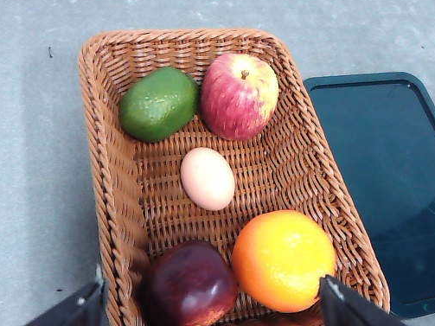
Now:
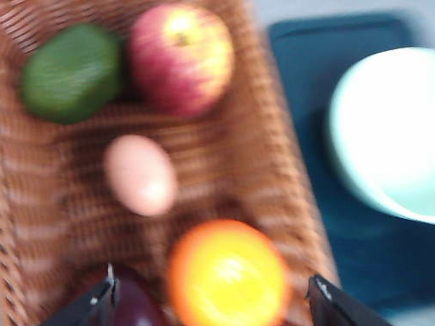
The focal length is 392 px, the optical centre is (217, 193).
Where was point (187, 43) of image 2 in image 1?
[247, 77]
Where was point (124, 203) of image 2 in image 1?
[195, 199]
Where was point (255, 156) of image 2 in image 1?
[300, 166]
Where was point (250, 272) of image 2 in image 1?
[306, 244]
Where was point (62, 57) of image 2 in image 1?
[155, 87]
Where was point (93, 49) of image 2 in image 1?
[177, 83]
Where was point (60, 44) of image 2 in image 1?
[153, 78]
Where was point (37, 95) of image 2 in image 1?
[134, 113]
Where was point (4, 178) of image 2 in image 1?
[109, 168]
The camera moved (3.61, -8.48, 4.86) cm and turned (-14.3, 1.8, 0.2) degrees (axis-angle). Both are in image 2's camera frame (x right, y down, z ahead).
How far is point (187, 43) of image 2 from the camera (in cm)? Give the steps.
Match in image 1: (247, 77)
Lens distortion: small
Corrected for the turn = (247, 77) rotated by (14.3, -1.8, -0.2) degrees = (237, -40)
Shift in y = -40 - 43 = -83 px
Pixels from centre = -40 - 193 = -233 px
Depth = (focal length * move down - pixels from centre * move ahead) / shift = (392 * (-8.48) - (-233) * 4.86) / (-83) = (-3324.16 - (-1132.38)) / (-83) = -2191.78 / (-83) = 26.4 cm
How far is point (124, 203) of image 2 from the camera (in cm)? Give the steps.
Match in image 1: (195, 199)
Lens distortion: small
Corrected for the turn = (195, 199) rotated by (14.3, -1.8, -0.2) degrees = (182, 99)
Shift in y = 99 - 203 = -104 px
Pixels from centre = 99 - 193 = -94 px
Depth = (focal length * move down - pixels from centre * move ahead) / shift = (392 * (-8.48) - (-94) * 4.86) / (-104) = (-3324.16 - (-456.84)) / (-104) = -2867.32 / (-104) = 27.6 cm
